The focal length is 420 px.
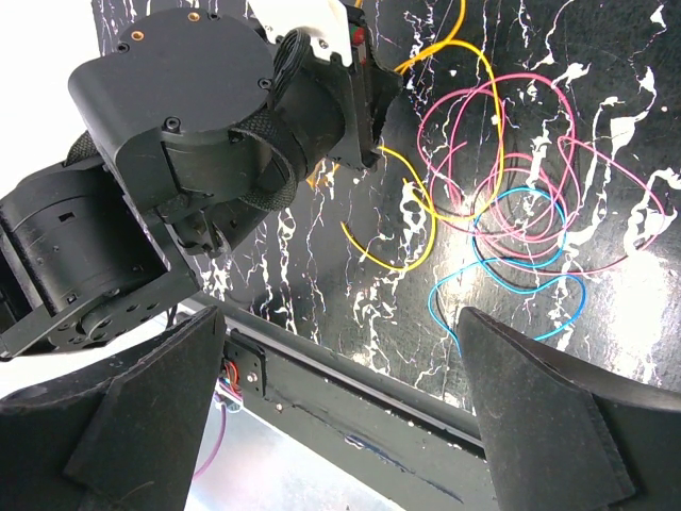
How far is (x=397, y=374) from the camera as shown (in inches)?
16.73

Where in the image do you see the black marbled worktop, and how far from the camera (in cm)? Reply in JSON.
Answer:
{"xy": [596, 75], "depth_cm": 25.9}

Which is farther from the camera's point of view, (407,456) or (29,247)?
(407,456)

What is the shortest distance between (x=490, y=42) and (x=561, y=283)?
0.593 feet

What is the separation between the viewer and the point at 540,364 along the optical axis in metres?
0.09

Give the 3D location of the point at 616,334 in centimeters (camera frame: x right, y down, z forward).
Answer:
(19.2, 5.3, 29.1)

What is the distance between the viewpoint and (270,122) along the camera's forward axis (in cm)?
16.3

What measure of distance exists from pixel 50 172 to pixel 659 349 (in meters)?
0.38

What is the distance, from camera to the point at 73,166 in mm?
200

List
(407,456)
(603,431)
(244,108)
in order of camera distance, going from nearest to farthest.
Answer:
1. (603,431)
2. (244,108)
3. (407,456)

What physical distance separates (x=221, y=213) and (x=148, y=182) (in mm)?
51

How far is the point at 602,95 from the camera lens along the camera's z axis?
0.26m

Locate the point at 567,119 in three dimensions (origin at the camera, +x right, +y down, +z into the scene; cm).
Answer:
(14.8, -9.3, 27.5)

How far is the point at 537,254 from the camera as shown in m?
0.31

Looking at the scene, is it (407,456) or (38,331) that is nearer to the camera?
(38,331)

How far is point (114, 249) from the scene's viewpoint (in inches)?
7.37

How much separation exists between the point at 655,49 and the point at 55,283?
0.34 metres

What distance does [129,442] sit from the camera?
8.3cm
